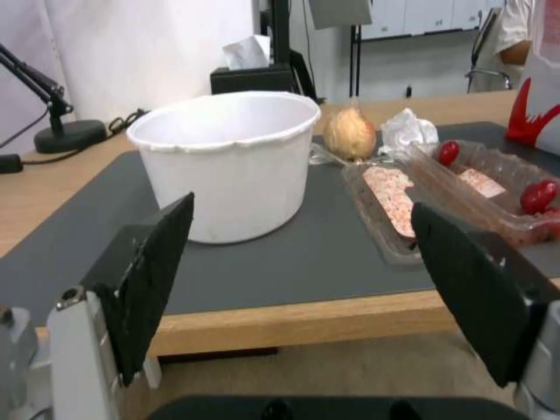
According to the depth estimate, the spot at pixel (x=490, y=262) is 8.2 cm from the camera.
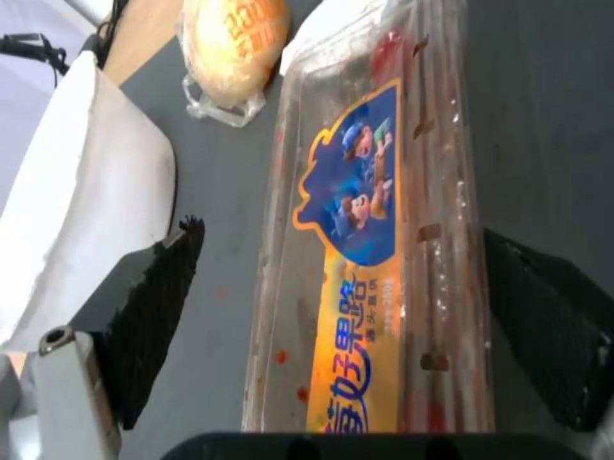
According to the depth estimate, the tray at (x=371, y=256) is 12.5 cm from the camera.
